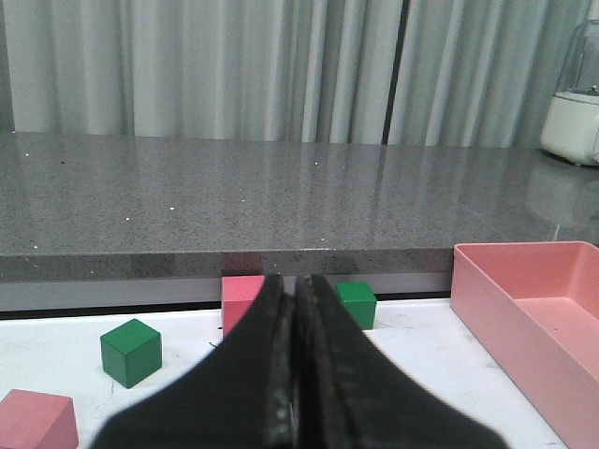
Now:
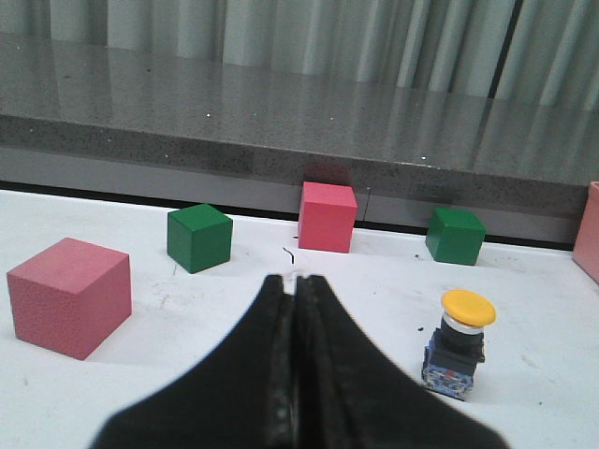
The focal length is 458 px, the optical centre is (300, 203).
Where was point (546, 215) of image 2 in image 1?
[425, 273]
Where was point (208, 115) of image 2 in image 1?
[127, 219]
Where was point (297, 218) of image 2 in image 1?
[219, 306]
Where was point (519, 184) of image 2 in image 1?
[401, 253]
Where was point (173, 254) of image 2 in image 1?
[109, 371]
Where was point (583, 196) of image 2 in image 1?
[451, 257]
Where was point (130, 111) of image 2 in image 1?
[51, 228]
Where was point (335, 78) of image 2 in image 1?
[245, 139]
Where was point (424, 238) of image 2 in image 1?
hidden
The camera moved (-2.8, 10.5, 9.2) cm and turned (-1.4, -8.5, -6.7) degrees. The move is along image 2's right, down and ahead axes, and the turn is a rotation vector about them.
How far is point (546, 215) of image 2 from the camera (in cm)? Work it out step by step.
In image 1: (425, 273)
Lens distortion: small
Corrected for the turn = (425, 273) rotated by (1.4, 8.5, 6.7) degrees = (492, 284)
Shift in y = 284 - 215 = 69 px
Pixels from centre = 284 - 203 = 81 px
Depth = (focal length * move down - pixels from centre * move ahead) / shift = (458 * 10.5 - 81 * 9.2) / 69 = (4809 - 745.2) / 69 = 4063.8 / 69 = 58.9 cm
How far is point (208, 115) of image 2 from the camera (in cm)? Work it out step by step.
In image 1: (127, 219)
Lens distortion: small
Corrected for the turn = (127, 219) rotated by (1.4, 8.5, 6.7) degrees = (201, 192)
Shift in y = 192 - 115 = 77 px
Pixels from centre = 192 - 203 = -11 px
Depth = (focal length * move down - pixels from centre * move ahead) / shift = (458 * 10.5 - (-11) * 9.2) / 77 = (4809 - (-101.2)) / 77 = 4910.2 / 77 = 63.8 cm
